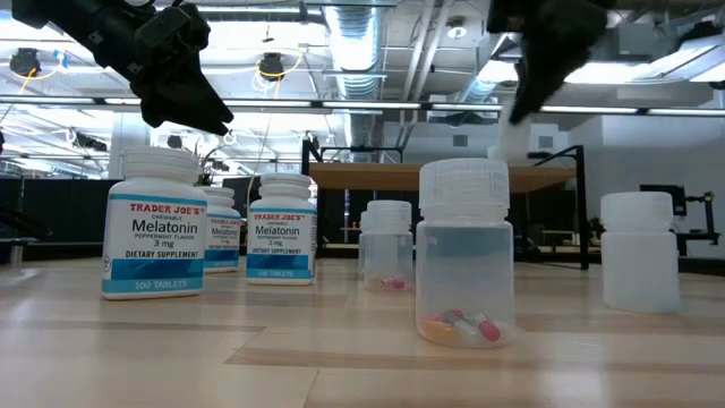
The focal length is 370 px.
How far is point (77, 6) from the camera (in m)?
0.36
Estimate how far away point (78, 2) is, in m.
0.36
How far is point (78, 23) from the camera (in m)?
0.36
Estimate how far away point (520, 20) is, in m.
0.40
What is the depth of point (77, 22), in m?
0.36
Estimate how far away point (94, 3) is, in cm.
36.3
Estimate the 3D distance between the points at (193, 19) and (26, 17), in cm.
17.2
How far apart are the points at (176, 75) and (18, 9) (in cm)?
15.3
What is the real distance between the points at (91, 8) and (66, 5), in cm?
2.1
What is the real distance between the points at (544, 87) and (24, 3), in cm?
51.4
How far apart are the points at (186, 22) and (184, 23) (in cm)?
0.2
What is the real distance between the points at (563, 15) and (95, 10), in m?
0.43
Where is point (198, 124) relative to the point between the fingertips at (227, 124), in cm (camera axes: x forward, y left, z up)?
0.4, 3.5, 0.1
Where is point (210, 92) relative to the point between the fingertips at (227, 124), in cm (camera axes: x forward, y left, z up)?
-3.3, 0.6, 2.7
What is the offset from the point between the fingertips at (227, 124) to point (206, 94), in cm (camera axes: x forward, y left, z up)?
-3.6, 0.9, 2.4
